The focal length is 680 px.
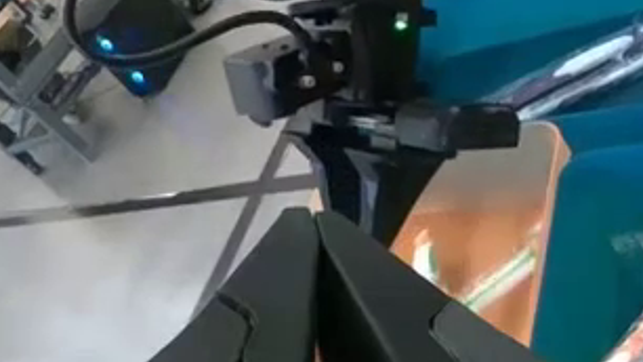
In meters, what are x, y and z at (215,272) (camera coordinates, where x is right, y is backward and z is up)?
(-0.350, -2.216, -0.293)

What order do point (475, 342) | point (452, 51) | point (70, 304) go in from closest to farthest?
point (475, 342) → point (452, 51) → point (70, 304)

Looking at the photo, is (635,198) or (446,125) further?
(635,198)

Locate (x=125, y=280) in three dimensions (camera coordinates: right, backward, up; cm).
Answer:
(-73.9, -252.2, -37.0)

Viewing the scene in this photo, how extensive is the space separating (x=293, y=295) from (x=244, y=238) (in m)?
2.193

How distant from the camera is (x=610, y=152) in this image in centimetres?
39.0

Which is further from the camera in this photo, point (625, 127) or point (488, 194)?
point (488, 194)

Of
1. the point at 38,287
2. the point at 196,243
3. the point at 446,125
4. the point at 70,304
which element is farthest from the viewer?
the point at 38,287

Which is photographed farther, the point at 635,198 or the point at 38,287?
the point at 38,287

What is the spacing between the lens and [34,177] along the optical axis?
385.6cm

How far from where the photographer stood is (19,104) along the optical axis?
3.232 metres

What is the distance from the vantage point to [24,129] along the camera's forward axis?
3.796 meters

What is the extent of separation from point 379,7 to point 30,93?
3239 millimetres

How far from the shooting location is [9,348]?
8.853 ft

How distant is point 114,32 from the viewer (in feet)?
11.134

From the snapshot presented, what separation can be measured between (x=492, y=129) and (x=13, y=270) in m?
3.272

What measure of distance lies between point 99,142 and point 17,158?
0.739 metres

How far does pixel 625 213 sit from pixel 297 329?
1.259 ft

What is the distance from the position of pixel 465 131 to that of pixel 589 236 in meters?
0.128

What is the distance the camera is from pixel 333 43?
358mm

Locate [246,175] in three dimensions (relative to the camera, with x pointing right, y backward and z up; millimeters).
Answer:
(-281, -2502, 23)

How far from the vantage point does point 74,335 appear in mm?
2471

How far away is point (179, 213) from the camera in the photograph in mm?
2599
